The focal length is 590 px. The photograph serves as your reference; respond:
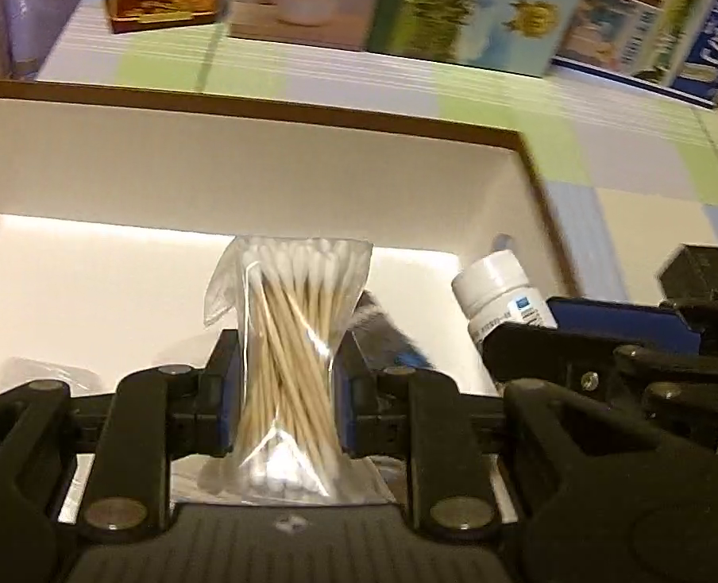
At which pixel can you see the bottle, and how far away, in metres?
(500,296), 0.182 metres

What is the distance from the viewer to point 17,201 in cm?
33.7

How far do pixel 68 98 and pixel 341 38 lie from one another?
0.321 m

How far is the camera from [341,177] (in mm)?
347

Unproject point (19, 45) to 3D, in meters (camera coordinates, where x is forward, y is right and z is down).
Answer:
(1.366, -0.956, -0.673)

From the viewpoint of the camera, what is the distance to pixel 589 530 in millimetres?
59

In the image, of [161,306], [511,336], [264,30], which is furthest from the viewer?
[264,30]

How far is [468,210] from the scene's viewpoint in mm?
384

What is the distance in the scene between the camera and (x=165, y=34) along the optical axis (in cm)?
49.5

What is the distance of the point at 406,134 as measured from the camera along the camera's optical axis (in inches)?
12.72

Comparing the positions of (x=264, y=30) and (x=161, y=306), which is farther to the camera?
(x=264, y=30)

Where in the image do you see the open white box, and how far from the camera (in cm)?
(179, 156), 32.0 cm

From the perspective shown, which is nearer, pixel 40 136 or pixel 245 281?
pixel 245 281

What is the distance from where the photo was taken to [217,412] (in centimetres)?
10.4

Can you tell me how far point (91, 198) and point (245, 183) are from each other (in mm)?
100

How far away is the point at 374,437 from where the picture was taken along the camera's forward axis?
0.103m

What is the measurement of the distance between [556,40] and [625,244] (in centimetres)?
23.2

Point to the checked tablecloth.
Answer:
(607, 140)

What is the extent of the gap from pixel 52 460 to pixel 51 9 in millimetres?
1667

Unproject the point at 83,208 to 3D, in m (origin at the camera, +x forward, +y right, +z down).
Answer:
(0.349, -0.176, -0.050)
